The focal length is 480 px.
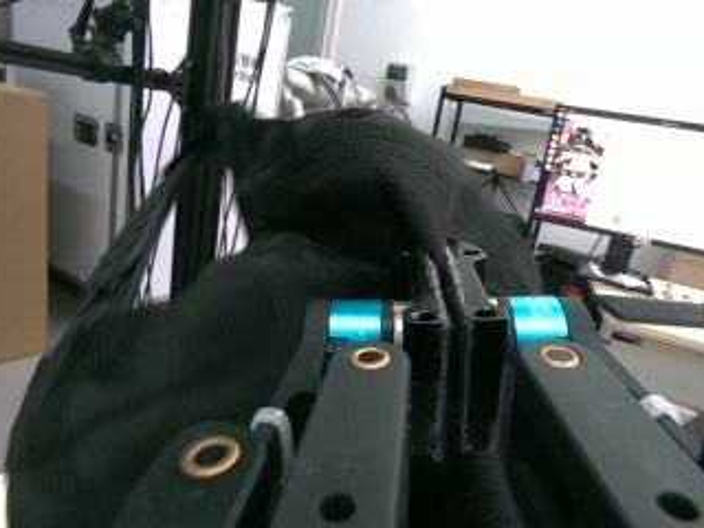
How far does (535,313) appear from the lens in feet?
0.288

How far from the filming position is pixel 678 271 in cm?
206.1

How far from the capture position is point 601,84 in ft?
8.712

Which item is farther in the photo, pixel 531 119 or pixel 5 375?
pixel 531 119

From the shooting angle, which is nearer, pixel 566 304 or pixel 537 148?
pixel 566 304

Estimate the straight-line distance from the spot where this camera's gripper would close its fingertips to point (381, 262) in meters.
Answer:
0.023

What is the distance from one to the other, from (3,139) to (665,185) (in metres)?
1.912

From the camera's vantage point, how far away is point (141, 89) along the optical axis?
1.004 metres

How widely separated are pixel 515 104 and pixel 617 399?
119.65 inches

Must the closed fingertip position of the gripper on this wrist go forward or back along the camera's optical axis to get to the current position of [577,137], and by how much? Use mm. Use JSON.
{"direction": "forward", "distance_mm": 1322}

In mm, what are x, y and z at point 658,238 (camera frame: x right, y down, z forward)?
(933, -77, 1382)

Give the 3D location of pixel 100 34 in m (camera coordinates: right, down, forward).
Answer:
(-0.454, -0.417, 0.893)

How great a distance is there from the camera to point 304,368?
0.260 feet

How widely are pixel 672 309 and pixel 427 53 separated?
97.19 inches

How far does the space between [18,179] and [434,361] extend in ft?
5.628

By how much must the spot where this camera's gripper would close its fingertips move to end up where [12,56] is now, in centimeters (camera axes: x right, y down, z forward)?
(-58.8, -35.8, 73.2)

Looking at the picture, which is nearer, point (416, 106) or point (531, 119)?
point (531, 119)

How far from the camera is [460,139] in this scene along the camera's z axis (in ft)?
10.365

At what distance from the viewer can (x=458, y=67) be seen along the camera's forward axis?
10.039 ft

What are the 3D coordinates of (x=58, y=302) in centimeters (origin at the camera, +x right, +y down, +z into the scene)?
(-118.5, 15.6, 201.7)

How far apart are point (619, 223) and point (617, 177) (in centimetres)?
14.3

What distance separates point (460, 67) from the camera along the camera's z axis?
3.049 m

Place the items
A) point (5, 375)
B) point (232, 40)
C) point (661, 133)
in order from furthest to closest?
point (5, 375) → point (661, 133) → point (232, 40)

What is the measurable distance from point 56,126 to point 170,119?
100.3 cm

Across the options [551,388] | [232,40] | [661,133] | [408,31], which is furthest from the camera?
[408,31]

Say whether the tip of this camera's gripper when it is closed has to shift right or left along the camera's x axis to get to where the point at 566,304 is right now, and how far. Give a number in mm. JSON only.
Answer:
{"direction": "right", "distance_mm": 24}

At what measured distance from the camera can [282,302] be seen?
12.5 cm
